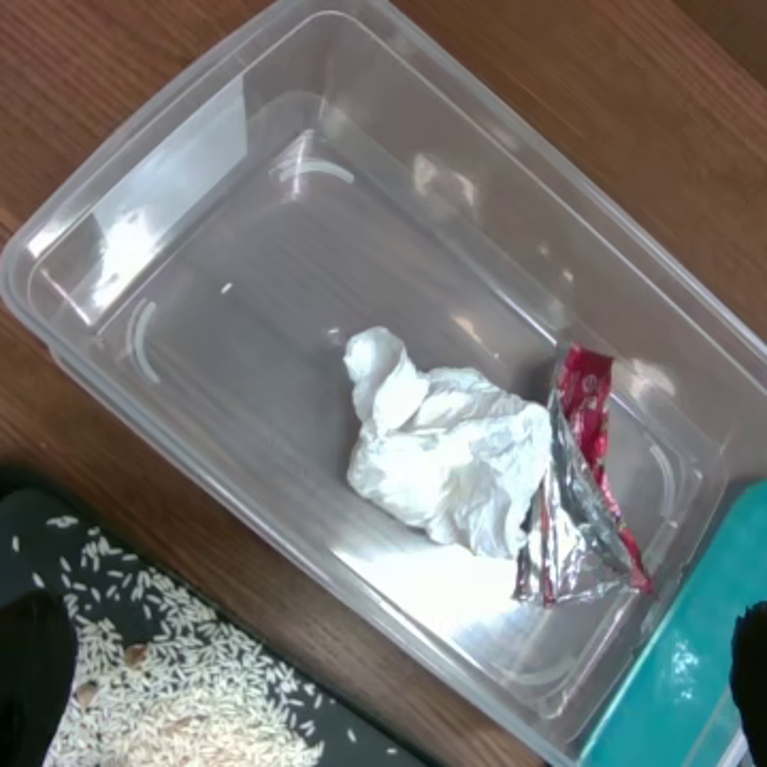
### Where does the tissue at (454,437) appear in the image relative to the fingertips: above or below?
In the image, the tissue at (454,437) is above the fingertips.

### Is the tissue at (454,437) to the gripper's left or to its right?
To reach the tissue at (454,437), the hand has to go right.

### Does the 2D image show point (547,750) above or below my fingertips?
Point (547,750) appears below the fingertips in the 2D image.

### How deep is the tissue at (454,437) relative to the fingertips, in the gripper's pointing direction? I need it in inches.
In the pointing direction, the distance still to close between the jaws and the tissue at (454,437) is 8.0 in.

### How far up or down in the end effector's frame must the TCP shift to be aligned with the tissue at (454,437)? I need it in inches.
The gripper's vertical error to the tissue at (454,437), expressed in its own frame, is 3.5 in down.

